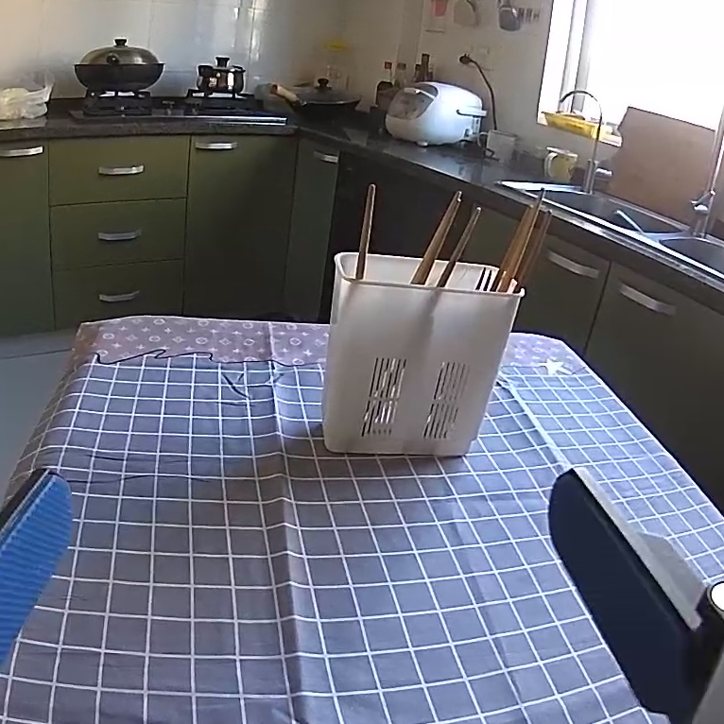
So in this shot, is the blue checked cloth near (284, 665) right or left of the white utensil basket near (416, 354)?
left

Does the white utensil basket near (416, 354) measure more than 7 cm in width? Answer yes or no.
yes

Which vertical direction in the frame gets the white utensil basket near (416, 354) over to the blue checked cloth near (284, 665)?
down

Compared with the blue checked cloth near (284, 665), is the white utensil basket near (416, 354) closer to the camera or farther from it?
farther

